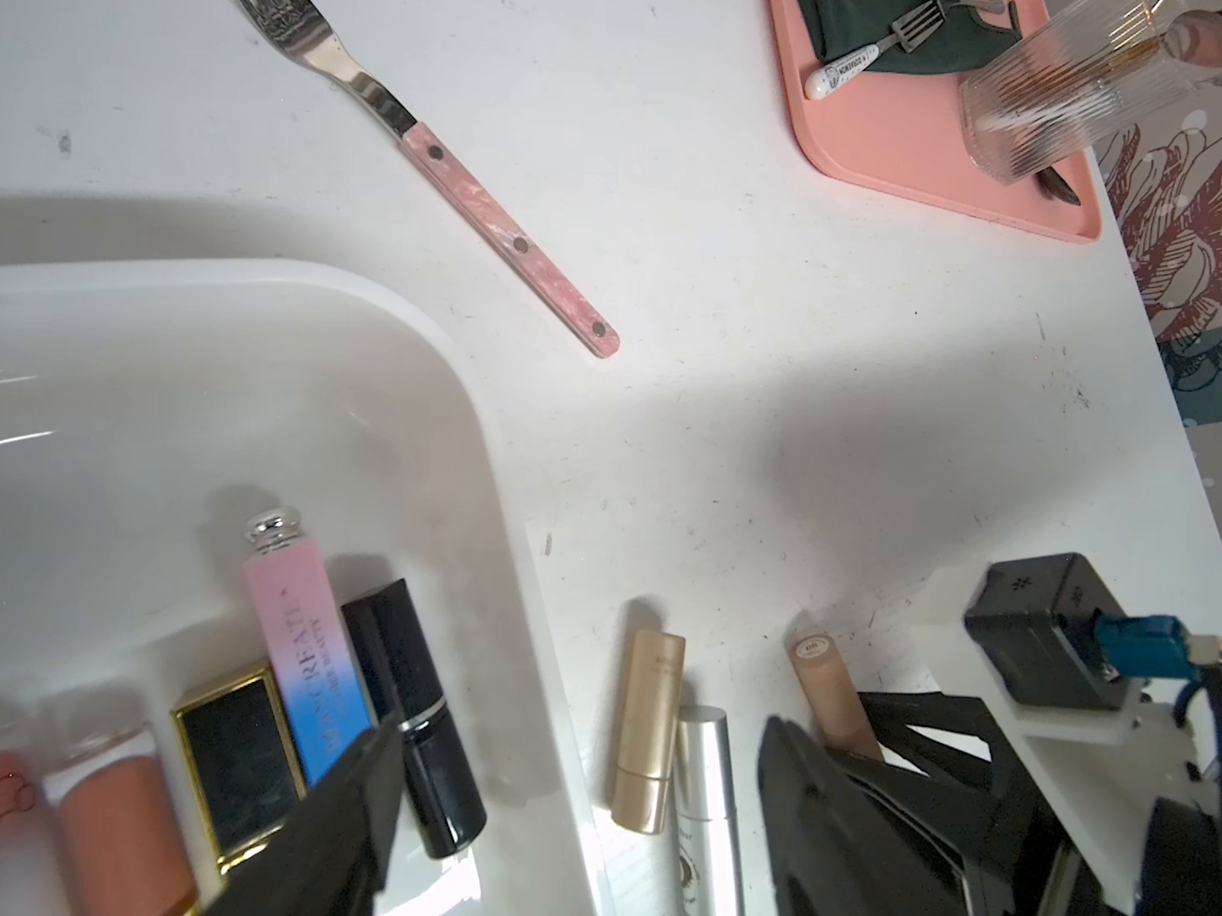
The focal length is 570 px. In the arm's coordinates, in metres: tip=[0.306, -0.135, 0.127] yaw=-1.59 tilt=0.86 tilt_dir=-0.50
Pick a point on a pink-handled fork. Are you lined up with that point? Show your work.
Pink-handled fork: pixel (447, 170)
Where the gripper would land if it went straight down: (438, 676)
Gap right in the image ≈ -0.005 m
Gap up in the image ≈ 0.174 m
Image right, in the arm's axes = (cos(yaw), sin(yaw)) = (cos(-1.59), sin(-1.59)) = (-0.019, -1.000)
Image up, in the arm's axes = (-sin(yaw), cos(yaw)) = (1.000, -0.019)
Move = gap right × image right + gap up × image up = -0.005 × (-0.019, -1.000) + 0.174 × (1.000, -0.019) = (0.174, 0.002) m
Goal = tip + move = (0.306, -0.135) + (0.174, 0.002) = (0.480, -0.133) m
Distance to move = √(0.174² + 0.002²) = 0.174 m
Lined up (within 0.02 m)? 0.174 ≥ 0.02, so no
